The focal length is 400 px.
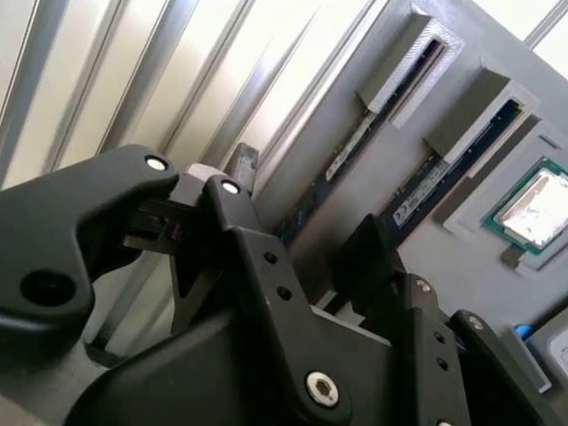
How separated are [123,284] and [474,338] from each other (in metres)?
0.175

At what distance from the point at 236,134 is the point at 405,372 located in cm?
12.0

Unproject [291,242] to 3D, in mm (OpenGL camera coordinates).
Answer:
(3, -12, -166)

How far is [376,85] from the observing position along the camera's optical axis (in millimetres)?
138

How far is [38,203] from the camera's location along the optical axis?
0.231ft

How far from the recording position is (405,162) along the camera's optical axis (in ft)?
0.557

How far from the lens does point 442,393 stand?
3.00 inches

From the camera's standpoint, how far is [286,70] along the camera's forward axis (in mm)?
157

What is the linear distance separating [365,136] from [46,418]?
0.124 meters

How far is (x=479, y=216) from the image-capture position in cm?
17.2

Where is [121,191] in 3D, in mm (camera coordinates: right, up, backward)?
(-35, 5, -86)

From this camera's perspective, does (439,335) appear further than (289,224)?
No

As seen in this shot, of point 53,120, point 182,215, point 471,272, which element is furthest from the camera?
point 471,272

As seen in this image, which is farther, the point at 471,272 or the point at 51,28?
the point at 471,272

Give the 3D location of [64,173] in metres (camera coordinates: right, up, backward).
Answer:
(-0.045, 0.008, -0.081)

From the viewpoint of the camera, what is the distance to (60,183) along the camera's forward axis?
0.078 metres

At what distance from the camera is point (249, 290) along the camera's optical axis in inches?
3.06

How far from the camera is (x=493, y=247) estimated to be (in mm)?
192

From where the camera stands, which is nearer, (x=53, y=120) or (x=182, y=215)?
(x=182, y=215)

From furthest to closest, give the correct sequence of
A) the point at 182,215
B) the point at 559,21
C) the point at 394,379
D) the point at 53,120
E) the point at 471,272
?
the point at 471,272
the point at 53,120
the point at 559,21
the point at 182,215
the point at 394,379

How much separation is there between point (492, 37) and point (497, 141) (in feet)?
0.136

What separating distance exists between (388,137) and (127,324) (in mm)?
177

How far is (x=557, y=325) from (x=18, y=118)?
28.0 cm
